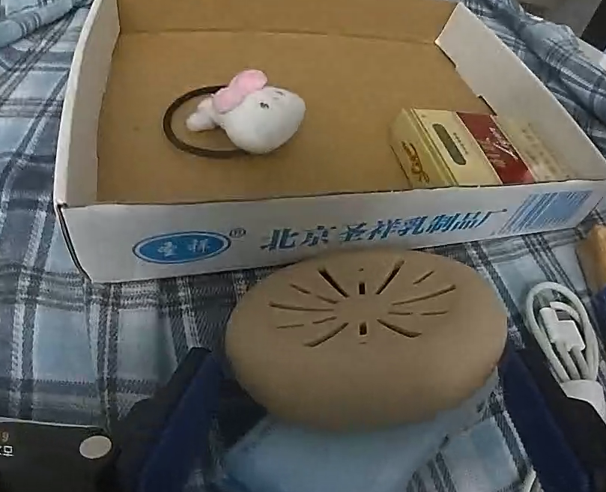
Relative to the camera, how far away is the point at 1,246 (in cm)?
15.3

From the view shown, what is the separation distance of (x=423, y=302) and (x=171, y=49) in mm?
210

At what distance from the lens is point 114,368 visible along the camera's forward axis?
13.2 centimetres

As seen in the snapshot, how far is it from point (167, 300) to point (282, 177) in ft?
0.25

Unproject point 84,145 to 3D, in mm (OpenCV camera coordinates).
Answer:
(-84, -37, 157)

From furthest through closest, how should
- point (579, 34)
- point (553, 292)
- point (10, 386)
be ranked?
point (579, 34) > point (553, 292) > point (10, 386)

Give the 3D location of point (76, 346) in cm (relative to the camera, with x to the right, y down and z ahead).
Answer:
(-7.6, 3.3, 13.8)

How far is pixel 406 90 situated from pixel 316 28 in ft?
0.25

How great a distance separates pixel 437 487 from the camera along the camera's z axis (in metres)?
0.13

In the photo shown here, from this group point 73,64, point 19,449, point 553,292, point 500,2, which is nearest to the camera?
point 19,449

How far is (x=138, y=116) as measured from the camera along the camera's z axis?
206 mm

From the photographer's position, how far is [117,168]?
0.605ft

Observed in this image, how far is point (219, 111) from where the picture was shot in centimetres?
18.7

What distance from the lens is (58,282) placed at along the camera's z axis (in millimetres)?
149

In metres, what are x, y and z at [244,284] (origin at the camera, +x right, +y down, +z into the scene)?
(-0.021, 0.014, 0.167)

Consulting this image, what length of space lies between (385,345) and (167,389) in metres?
0.05

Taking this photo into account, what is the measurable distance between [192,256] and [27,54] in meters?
0.20

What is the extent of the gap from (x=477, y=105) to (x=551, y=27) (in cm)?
13.8

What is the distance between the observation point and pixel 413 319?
116mm

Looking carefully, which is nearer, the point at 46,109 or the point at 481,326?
the point at 481,326

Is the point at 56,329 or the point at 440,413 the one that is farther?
the point at 56,329

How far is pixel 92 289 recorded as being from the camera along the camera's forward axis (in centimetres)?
14.8

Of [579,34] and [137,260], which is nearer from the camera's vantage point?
[137,260]
